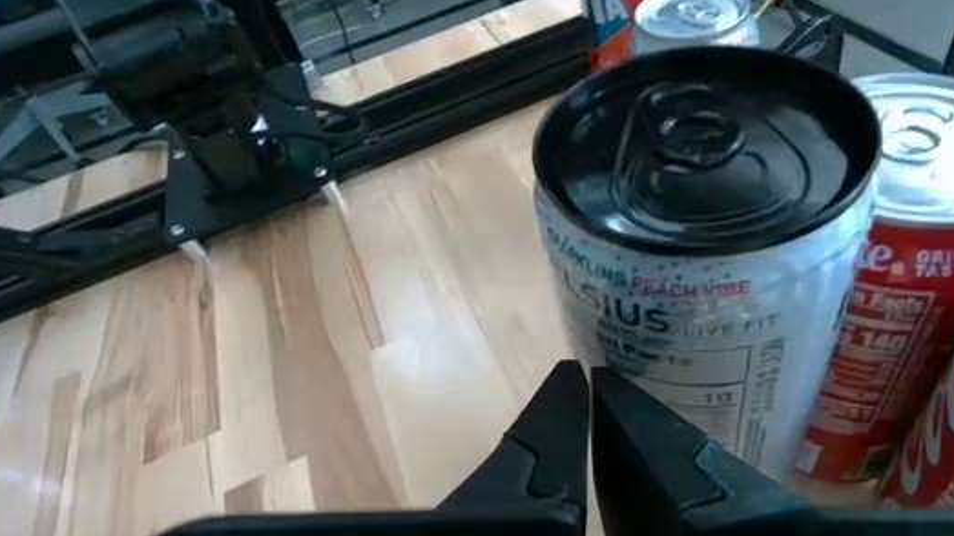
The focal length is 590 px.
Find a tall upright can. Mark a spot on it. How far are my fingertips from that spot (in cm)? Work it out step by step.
Where the fingertips would meet: pixel (601, 386), depth ~ 10.9 cm
Tall upright can: pixel (712, 250), depth ~ 8.6 cm
Forward = object depth - fingertip depth = 8.6 - 10.9 = -2.3 cm
Right of the fingertips ~ 1.4 cm
Down from the fingertips ~ -2.4 cm
Distance = sqrt(forward**2 + right**2 + down**2) = sqrt((-2.3)**2 + 1.4**2 + (-2.4)**2) = 3.6 cm
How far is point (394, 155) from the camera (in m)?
0.466
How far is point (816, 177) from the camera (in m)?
0.092
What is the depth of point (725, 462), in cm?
6.8
